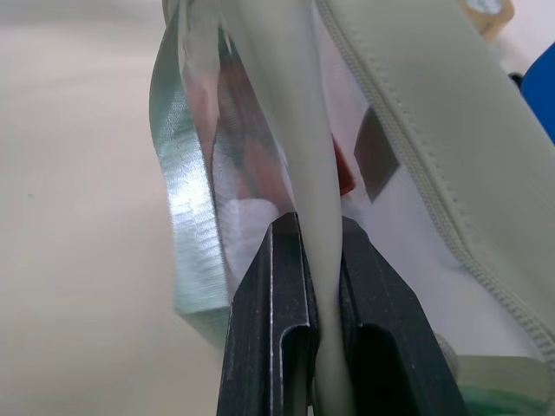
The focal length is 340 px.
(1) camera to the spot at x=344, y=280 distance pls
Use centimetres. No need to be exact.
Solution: Around 6 centimetres.
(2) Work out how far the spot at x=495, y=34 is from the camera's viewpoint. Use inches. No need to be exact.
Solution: 15 inches, roughly.
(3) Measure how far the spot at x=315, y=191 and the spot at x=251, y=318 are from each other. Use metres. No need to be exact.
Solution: It comes to 0.03 metres.
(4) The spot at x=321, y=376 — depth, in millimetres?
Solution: Roughly 61 millimetres from the viewpoint.
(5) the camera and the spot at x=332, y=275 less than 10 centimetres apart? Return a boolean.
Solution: True
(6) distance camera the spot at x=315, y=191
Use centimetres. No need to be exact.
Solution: Around 7 centimetres.
